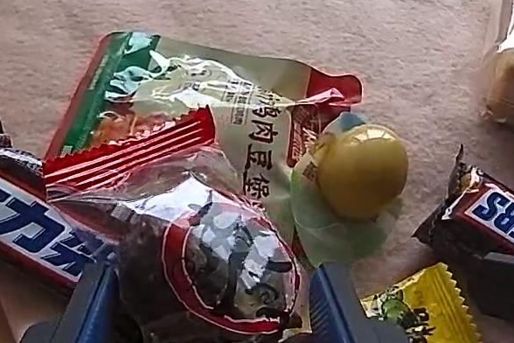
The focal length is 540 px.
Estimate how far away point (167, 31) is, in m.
0.213
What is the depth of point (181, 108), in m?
0.169
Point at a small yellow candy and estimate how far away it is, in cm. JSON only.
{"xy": [363, 166], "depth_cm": 15.2}
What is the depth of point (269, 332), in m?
0.106
